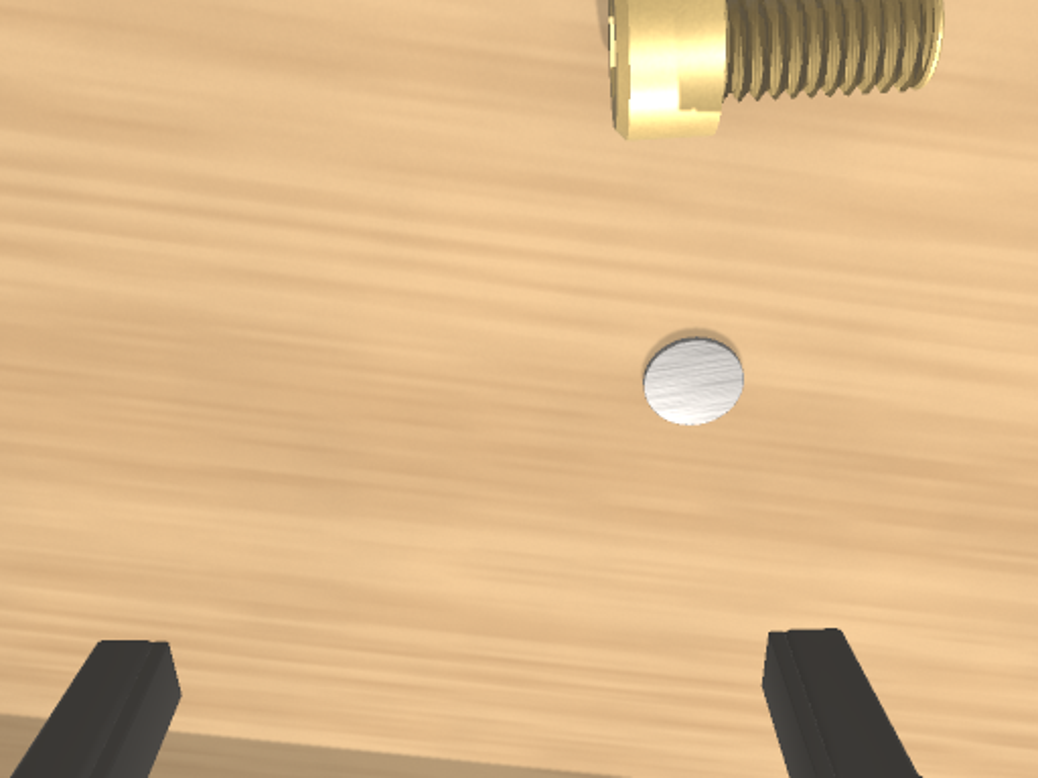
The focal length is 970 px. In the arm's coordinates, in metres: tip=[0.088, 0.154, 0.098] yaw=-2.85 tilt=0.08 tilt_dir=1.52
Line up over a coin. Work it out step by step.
Coin: pixel (694, 381)
Going straight down, the gripper lands at: (494, 372)
Error right in the image ≈ 0.047 m
Error up in the image ≈ -0.001 m
Image right, in the arm's axes = (cos(yaw), sin(yaw)) = (cos(-2.85), sin(-2.85)) = (-0.958, -0.287)
Image up, in the arm's axes = (-sin(yaw), cos(yaw)) = (0.287, -0.958)
Move = error right · image right + error up · image up = 0.047 · (-0.958, -0.287) + (-0.001) · (0.287, -0.958) = (-0.045, -0.013) m
Goal = tip + move = (0.088, 0.154) + (-0.045, -0.013) = (0.043, 0.141) m
Distance to move = √((-0.045)² + (-0.013)²) = 0.047 m
Lined up to begin with (within 0.02 m)? 0.047 ≥ 0.02, so no
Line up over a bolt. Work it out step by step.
Bolt: pixel (759, 55)
Going straight down, the gripper lands at: (494, 372)
Error right in the image ≈ 0.049 m
Error up in the image ≈ 0.076 m
Image right, in the arm's axes = (cos(yaw), sin(yaw)) = (cos(-2.85), sin(-2.85)) = (-0.958, -0.287)
Image up, in the arm's axes = (-sin(yaw), cos(yaw)) = (0.287, -0.958)
Move = error right · image right + error up · image up = 0.049 · (-0.958, -0.287) + 0.076 · (0.287, -0.958) = (-0.025, -0.087) m
Goal = tip + move = (0.088, 0.154) + (-0.025, -0.087) = (0.063, 0.067) m
Distance to move = √((-0.025)² + (-0.087)²) = 0.091 m
Lined up to begin with (within 0.02 m)? 0.091 ≥ 0.02, so no
